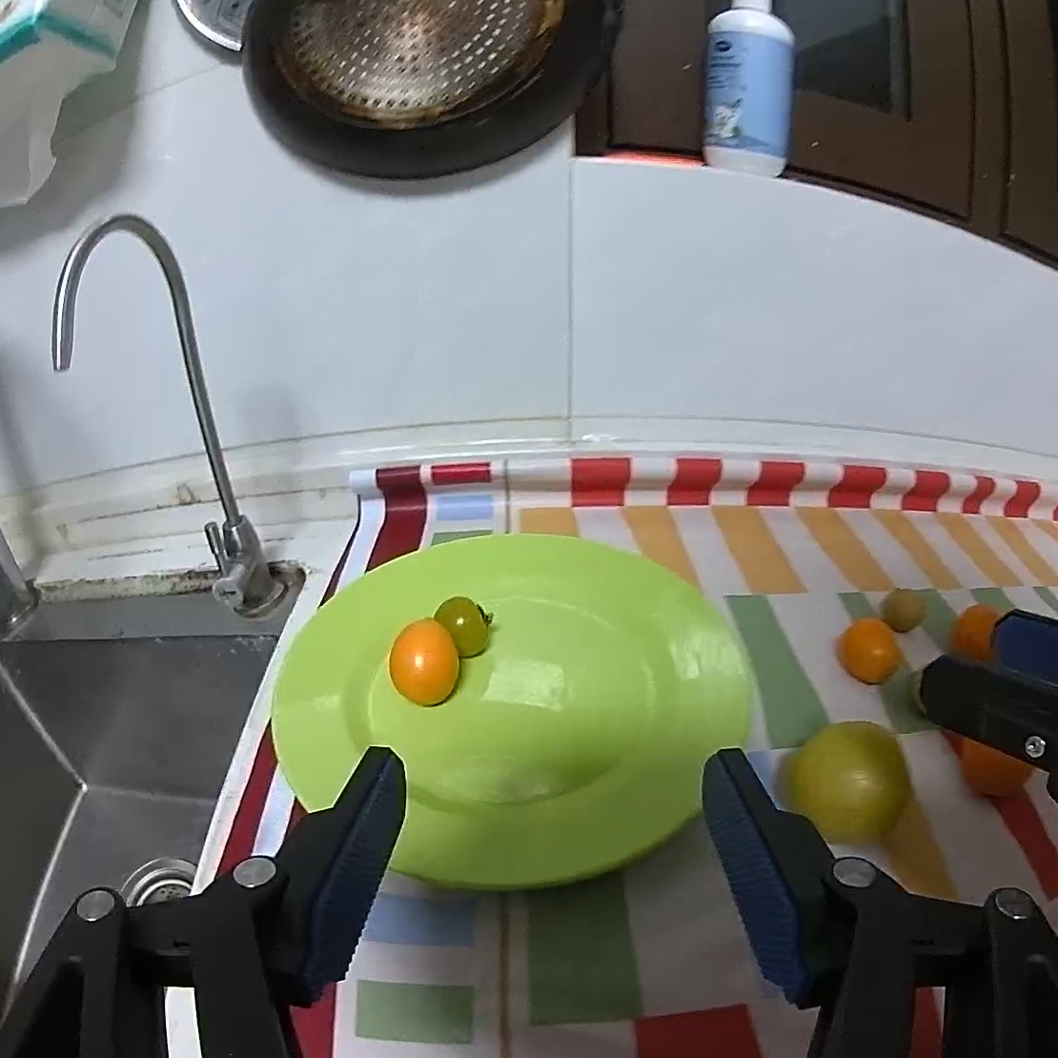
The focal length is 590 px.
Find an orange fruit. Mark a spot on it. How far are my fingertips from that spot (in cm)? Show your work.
Where the fingertips would meet: pixel (553, 761), depth ≈ 13.1 cm
Orange fruit: pixel (425, 660), depth ≈ 25.9 cm
Forward = object depth − fingertip depth = 25.9 − 13.1 = 12.8 cm
Right of the fingertips ≈ -5.7 cm
Down from the fingertips ≈ -1.2 cm
Straight-line distance = √(forward² + right² + down²) = √(12.8² + (-5.7)² + (-1.2)²) = 14.1 cm
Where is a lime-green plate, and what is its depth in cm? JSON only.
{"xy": [568, 745], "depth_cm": 25.0}
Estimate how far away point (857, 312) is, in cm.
35.3
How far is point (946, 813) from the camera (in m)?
0.212
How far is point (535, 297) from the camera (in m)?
0.347
